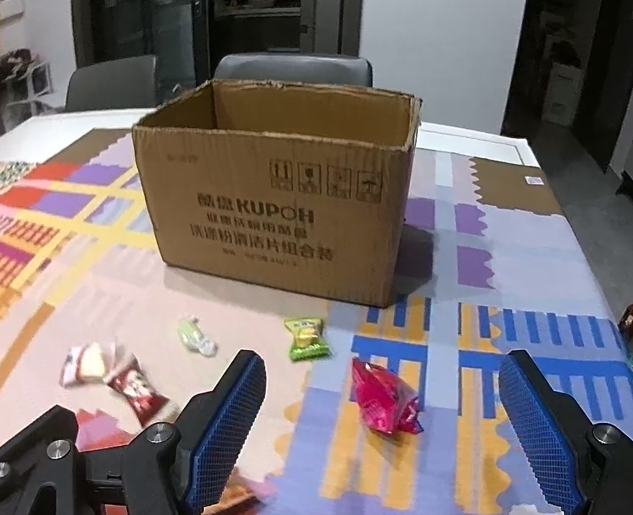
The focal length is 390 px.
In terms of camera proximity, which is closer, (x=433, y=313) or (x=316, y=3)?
(x=433, y=313)

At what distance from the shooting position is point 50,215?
1.572ft

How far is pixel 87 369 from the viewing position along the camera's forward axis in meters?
0.274

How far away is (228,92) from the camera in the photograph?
0.395 meters

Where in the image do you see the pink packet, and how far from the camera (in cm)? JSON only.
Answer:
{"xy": [383, 400], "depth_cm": 22.2}

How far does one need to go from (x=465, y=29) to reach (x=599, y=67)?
2236 mm

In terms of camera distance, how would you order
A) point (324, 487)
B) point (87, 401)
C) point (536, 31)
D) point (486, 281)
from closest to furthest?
point (324, 487) < point (87, 401) < point (486, 281) < point (536, 31)

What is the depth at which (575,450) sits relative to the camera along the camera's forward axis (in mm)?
62

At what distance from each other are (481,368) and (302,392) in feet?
0.465

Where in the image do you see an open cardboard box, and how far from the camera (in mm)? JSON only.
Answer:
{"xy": [283, 199], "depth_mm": 285}

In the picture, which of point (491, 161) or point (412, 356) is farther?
point (491, 161)

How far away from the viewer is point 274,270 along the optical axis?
33.8 centimetres

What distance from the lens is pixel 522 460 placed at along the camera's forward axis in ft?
0.698

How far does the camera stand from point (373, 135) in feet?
1.243

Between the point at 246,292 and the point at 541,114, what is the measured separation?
3.564 meters

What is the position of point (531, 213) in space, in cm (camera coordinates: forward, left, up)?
(44.7, -27.9, 5.7)

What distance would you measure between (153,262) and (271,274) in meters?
0.145

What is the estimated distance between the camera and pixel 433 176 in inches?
20.63

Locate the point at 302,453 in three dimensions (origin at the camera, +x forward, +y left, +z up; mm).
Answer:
(236, 14, -130)
